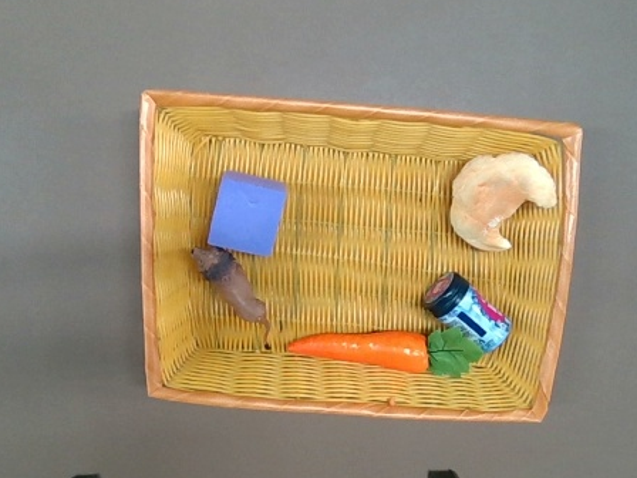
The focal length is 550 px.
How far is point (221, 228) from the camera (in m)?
0.496
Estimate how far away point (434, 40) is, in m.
0.530
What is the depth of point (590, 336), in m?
0.584
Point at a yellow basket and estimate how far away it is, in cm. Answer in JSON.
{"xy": [152, 241], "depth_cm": 49.2}
